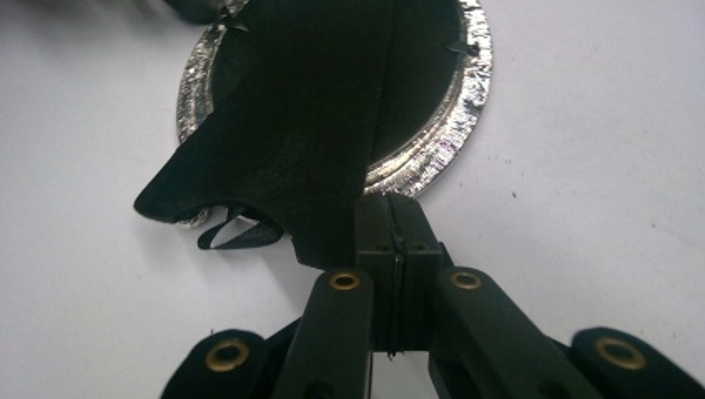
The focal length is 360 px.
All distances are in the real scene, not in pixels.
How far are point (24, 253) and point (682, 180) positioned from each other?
0.758 feet

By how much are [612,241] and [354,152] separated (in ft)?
0.30

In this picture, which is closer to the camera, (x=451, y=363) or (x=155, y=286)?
(x=451, y=363)

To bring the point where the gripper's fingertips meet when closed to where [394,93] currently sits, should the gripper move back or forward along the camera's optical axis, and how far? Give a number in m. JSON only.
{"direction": "forward", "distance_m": 0.021}

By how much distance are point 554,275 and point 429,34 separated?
11.0cm

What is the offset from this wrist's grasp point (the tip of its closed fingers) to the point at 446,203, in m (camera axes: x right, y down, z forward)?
(0.024, -0.005, 0.015)

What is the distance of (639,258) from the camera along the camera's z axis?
0.383 ft

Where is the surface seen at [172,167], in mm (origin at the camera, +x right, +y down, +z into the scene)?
(-48, -9, 97)

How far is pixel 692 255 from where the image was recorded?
117 millimetres

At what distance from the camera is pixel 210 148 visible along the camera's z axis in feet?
0.34

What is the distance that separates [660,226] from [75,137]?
0.22m

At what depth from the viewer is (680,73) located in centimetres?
15.7

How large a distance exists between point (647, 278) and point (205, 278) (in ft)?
0.46

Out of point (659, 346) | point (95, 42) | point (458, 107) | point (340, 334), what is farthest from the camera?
point (95, 42)

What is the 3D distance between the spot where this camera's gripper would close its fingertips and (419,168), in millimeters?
28

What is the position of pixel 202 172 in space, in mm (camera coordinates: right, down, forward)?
(-41, -7, 98)

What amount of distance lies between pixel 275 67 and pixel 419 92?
5.7 centimetres

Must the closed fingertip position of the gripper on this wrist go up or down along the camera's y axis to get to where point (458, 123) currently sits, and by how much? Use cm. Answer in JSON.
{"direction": "up", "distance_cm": 3.5}

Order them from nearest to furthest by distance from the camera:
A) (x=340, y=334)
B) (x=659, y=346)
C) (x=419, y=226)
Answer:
(x=340, y=334)
(x=419, y=226)
(x=659, y=346)

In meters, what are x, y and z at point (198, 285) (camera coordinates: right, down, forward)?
(-0.048, 0.027, 0.114)

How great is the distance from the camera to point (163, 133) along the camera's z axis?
0.471ft

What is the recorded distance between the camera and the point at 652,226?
0.12 metres

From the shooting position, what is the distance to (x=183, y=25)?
0.18 m

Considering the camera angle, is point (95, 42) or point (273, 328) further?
point (95, 42)

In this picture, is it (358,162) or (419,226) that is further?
(358,162)

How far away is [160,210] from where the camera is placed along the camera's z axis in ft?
0.31

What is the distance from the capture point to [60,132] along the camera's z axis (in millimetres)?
144
